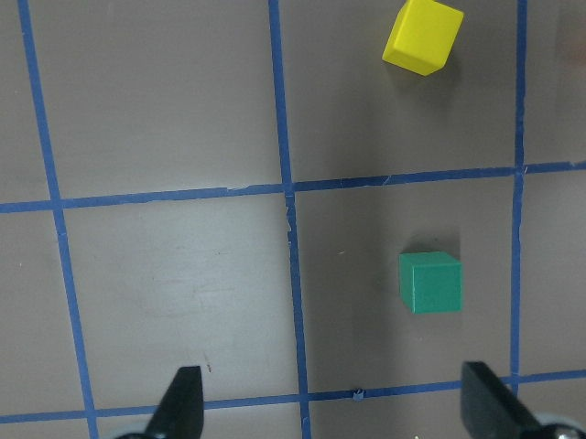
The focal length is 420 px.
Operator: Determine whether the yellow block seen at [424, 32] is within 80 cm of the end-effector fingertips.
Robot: Yes
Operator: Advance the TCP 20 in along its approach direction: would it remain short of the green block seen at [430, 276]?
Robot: No
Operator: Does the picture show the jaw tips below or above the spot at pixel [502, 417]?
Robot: Above
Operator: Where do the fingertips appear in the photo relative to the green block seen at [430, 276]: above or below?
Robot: Below
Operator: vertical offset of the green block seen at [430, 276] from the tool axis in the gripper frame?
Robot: 2.5 cm down
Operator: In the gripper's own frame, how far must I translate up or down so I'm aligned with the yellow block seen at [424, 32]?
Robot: 19.8 cm up
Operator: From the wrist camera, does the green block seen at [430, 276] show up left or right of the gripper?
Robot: Right
